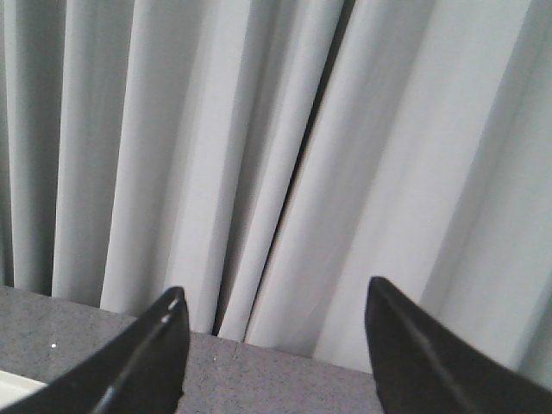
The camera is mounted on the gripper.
**Looking at this photo, is the plate located at 13,388 farther from the camera than the surface at 175,186? (Y/N)**
N

**At what distance from the camera does the surface at 197,304 appear? Use a full sentence.**
In this image, the depth of the surface at 197,304 is roughly 67.1 cm.

**If I'm looking through this camera, how far away is the surface at 455,258? Use a full sentence.**
The surface at 455,258 lies at roughly 63.9 cm from the camera.

**How far into the scene is the surface at 387,329, counting from the camera? Use a full sentence.**
The photo places the surface at 387,329 at a depth of 9.4 cm.

